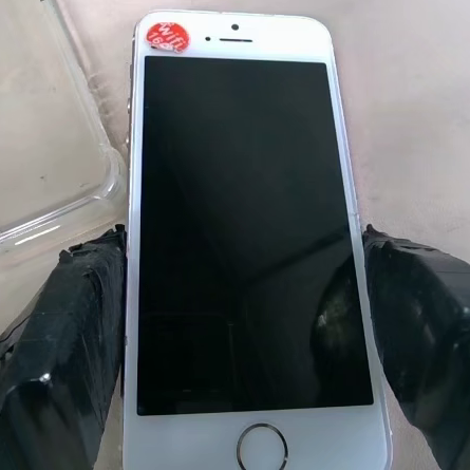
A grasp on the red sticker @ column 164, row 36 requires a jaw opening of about 1.2 centimetres.
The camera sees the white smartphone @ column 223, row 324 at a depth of 9.1 centimetres.
